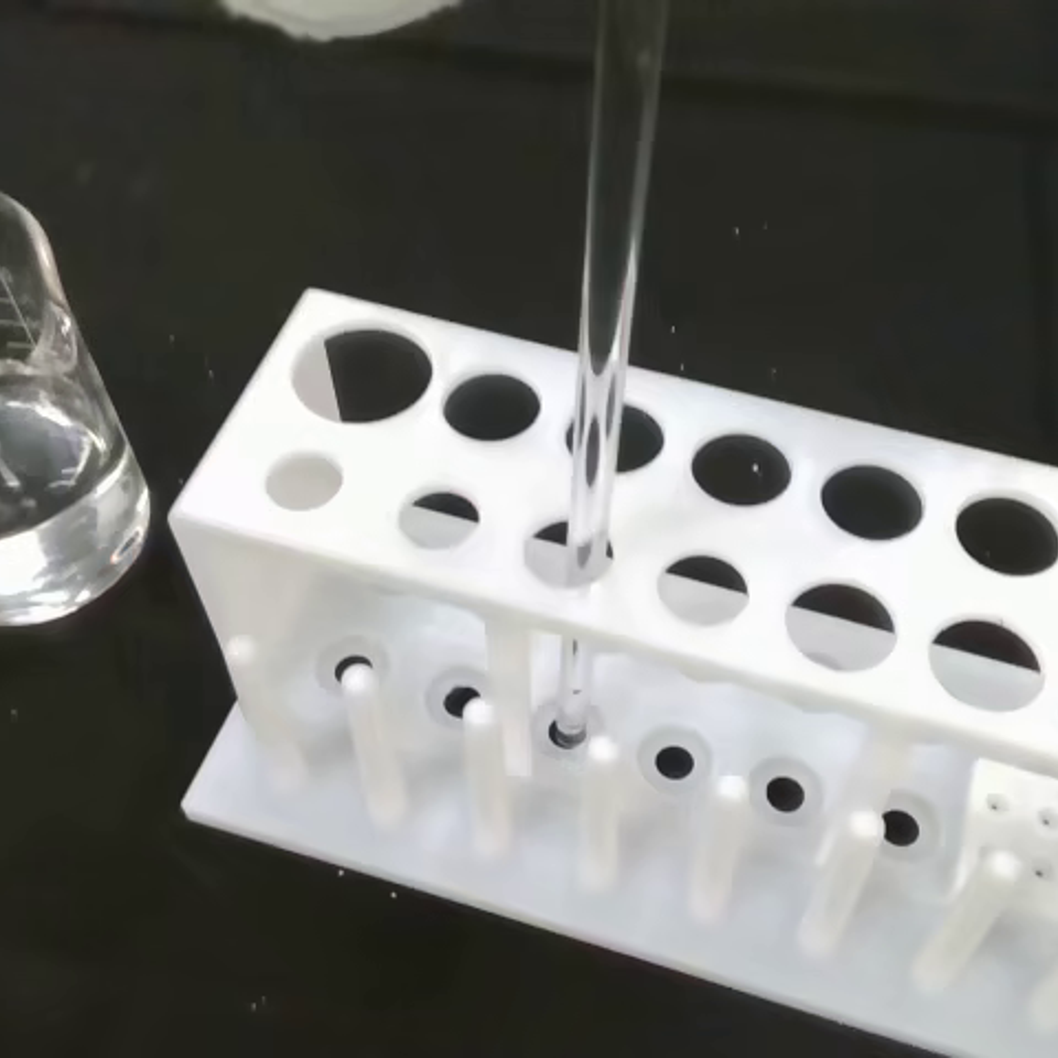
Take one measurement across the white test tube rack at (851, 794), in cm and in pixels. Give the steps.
Actual size ≈ 13.1 cm
Edge pixels: (663, 962), (795, 409)
Size in pixels = √((795 − 663)² + (962 − 409)²) = 569 px
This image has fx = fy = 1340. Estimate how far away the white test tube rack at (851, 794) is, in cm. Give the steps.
Distance from the camera = focal length × actual size ÷ size in pixels = 1340 × 13.1 ÷ 569 = 30.9 cm
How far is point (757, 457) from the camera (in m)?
0.312
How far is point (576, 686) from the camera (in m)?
0.312
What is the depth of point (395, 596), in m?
0.363
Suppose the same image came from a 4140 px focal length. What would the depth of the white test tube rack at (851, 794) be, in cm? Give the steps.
Distance from the camera = focal length × actual size ÷ size in pixels = 4140 × 13.1 ÷ 569 = 95.3 cm
